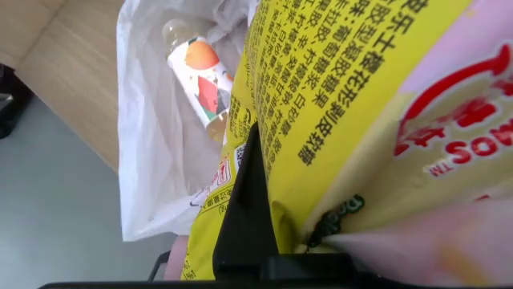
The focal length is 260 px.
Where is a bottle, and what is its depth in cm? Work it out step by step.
Pixel: (202, 73)
Opposite edges: (183, 88), (223, 65)
Apparent span = √((223 - 183)² + (88 - 65)²) = 46 px
Actual span ≈ 6.0 cm
Distance = focal length × actual span / apparent span = 260 × 6.0 / 46 = 33.9 cm
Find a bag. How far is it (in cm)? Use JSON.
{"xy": [168, 149], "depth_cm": 32.3}
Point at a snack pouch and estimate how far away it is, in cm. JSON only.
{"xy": [373, 84], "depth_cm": 5.2}
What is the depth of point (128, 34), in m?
0.33
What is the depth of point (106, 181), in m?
1.15
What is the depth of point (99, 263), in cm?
105.8
